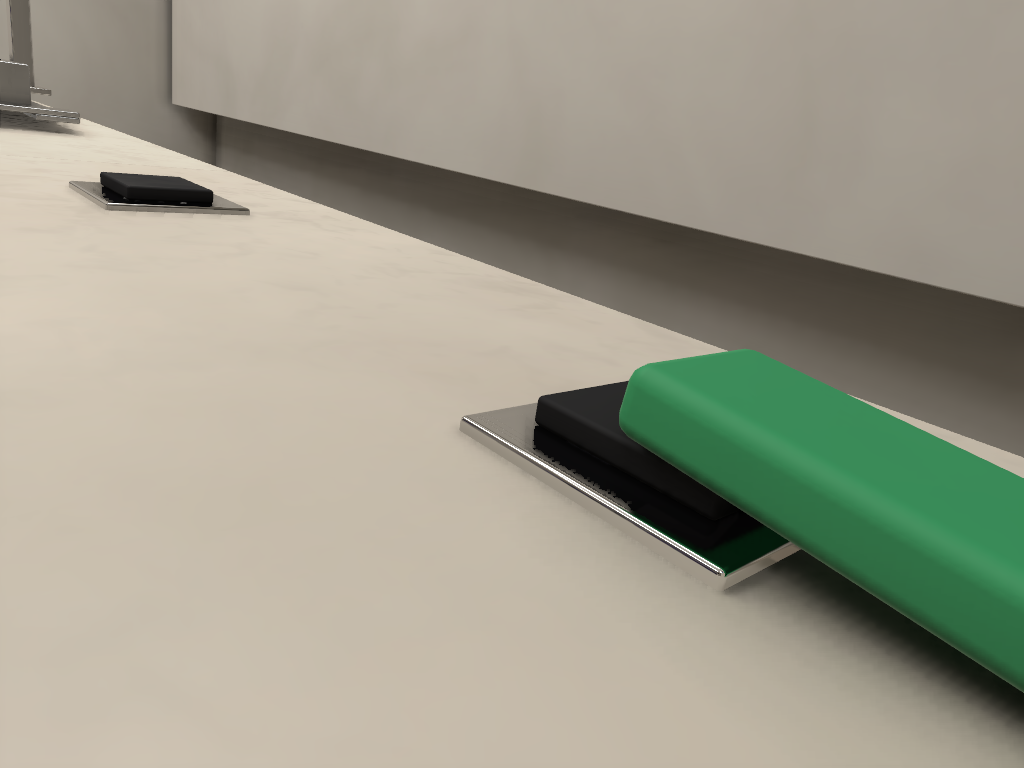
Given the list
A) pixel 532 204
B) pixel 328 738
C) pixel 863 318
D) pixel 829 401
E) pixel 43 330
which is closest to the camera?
pixel 328 738

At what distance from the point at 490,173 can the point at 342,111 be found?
1.482 feet

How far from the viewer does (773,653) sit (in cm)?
15.4

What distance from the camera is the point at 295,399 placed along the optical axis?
9.61 inches

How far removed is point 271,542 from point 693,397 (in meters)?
0.10

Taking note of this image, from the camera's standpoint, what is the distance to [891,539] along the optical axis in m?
0.15

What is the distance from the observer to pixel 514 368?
1.013 ft

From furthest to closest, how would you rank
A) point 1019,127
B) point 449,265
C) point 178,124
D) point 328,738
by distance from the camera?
1. point 178,124
2. point 1019,127
3. point 449,265
4. point 328,738

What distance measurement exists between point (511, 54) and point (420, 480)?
99.1cm

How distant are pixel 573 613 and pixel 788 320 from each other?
2.814 ft

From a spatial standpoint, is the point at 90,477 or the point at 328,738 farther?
the point at 90,477

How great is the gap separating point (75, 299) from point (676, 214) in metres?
0.71

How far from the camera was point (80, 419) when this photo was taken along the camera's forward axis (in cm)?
20.8

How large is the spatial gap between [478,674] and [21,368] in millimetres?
187

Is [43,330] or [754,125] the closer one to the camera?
[43,330]

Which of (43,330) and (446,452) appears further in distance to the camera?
(43,330)

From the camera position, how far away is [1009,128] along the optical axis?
63.4 cm

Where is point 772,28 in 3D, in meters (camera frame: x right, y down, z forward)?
(0.269, -0.367, 0.776)

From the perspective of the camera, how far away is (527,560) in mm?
174

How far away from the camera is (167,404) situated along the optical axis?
22.6 centimetres

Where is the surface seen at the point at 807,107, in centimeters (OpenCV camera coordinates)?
(29.8, -27.9, 75.9)

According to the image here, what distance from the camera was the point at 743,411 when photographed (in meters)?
0.18

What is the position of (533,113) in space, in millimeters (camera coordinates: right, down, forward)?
(30, -376, 1044)
